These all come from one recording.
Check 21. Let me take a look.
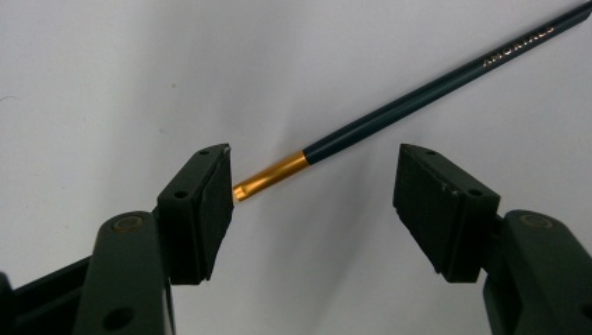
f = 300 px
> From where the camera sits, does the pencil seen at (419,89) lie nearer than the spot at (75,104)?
Yes.
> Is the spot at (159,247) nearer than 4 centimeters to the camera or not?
No.
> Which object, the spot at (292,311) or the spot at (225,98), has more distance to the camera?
The spot at (292,311).
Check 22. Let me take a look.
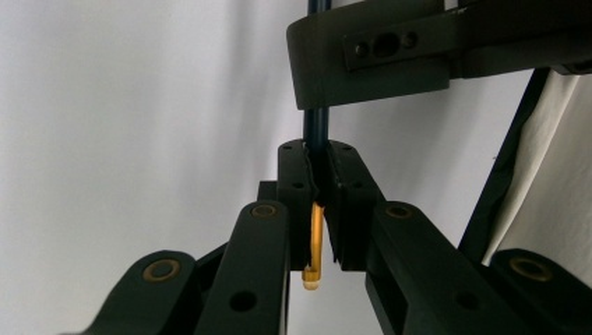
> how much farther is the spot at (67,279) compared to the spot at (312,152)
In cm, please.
4.8 centimeters.
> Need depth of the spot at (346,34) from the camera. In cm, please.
7.5 centimeters.
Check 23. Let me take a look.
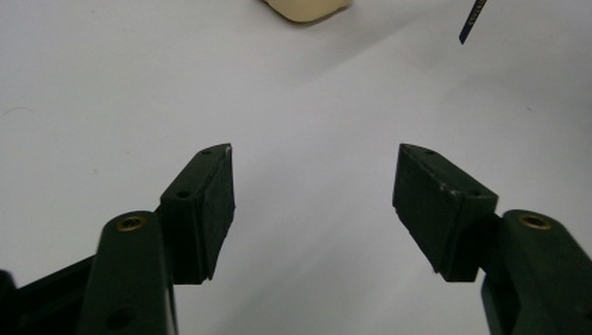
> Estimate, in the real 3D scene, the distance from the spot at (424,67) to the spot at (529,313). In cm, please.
23.5 centimeters.
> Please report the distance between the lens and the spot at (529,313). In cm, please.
5.6 centimeters.
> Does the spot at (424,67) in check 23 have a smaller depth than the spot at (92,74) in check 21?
No.
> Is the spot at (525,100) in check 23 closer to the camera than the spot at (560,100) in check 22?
No.
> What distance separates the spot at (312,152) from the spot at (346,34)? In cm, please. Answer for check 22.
3.6 centimeters.
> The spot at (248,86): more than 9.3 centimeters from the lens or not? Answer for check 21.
Yes.
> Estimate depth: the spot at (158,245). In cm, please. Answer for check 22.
14.8 centimeters.
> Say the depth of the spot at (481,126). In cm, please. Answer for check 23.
22.1 centimeters.
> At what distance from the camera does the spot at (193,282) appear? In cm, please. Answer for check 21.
7.7 centimeters.
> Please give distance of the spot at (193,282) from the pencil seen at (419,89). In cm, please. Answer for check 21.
10.0 centimeters.
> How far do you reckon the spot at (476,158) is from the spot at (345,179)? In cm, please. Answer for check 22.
13.1 centimeters.
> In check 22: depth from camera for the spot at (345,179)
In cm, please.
8.2 centimeters.
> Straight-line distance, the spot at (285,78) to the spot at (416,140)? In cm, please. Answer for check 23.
10.7 centimeters.
